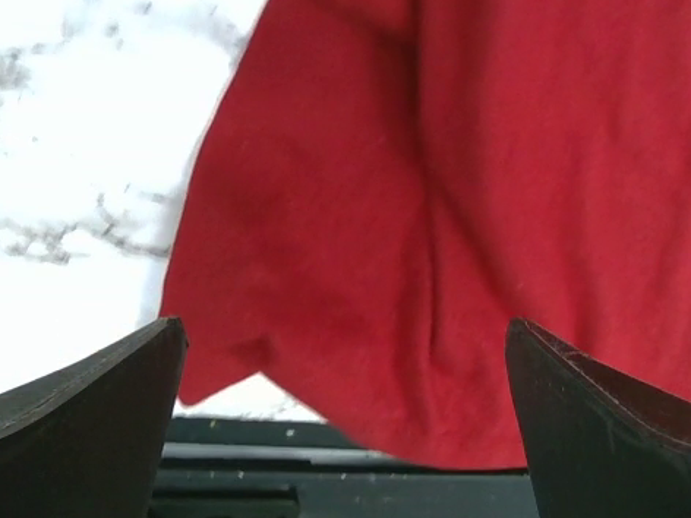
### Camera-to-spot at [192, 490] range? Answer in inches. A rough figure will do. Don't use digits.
Twelve inches

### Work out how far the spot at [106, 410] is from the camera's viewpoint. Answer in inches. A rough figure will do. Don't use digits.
Four inches

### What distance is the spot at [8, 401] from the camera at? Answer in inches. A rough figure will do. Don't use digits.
Four inches

